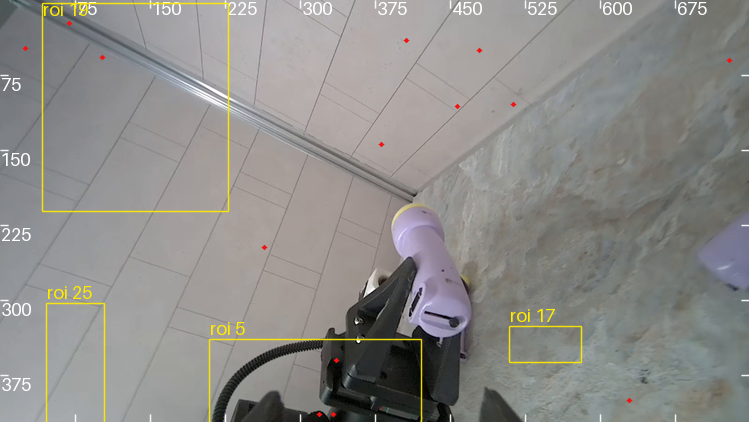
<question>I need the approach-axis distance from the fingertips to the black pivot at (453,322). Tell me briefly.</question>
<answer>Approximately 98 mm.</answer>
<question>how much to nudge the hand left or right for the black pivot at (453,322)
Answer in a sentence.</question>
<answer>It's 49 mm to the right.</answer>
